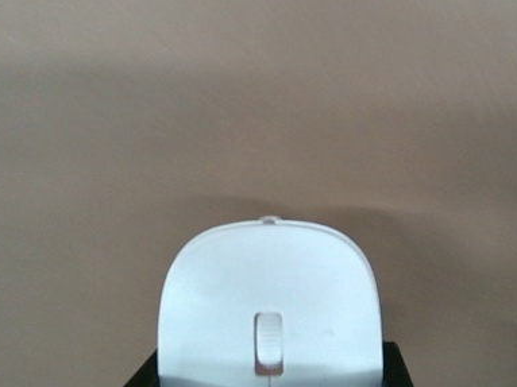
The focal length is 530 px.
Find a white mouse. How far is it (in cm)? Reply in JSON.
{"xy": [269, 353], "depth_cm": 12.4}
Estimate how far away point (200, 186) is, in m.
0.171
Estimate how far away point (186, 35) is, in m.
0.160
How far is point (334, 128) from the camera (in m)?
0.164
